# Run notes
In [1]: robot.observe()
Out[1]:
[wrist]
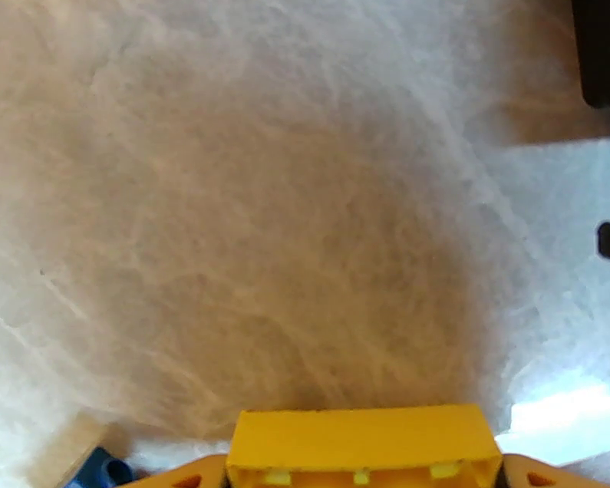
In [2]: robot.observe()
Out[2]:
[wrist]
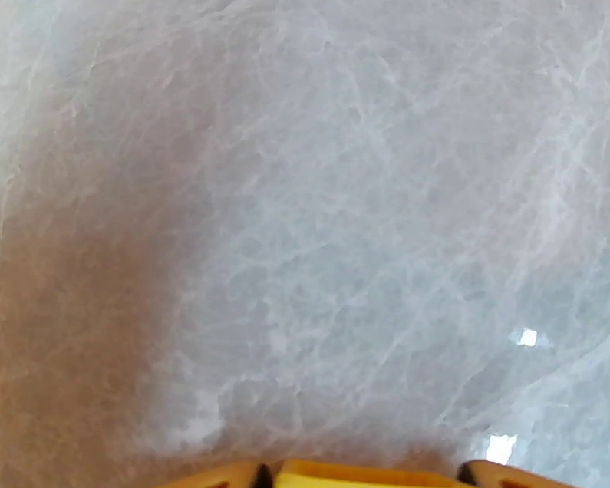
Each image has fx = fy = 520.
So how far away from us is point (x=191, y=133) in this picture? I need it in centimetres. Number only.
12.3
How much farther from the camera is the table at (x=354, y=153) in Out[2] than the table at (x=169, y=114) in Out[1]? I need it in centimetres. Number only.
2.7
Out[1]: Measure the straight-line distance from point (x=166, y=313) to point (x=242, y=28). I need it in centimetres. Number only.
5.9
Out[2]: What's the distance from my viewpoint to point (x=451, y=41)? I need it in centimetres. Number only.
13.6
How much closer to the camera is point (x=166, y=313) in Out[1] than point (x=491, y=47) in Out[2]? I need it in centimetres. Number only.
3.2
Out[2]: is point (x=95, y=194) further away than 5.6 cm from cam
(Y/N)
Y
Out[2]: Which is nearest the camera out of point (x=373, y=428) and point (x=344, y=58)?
point (x=373, y=428)
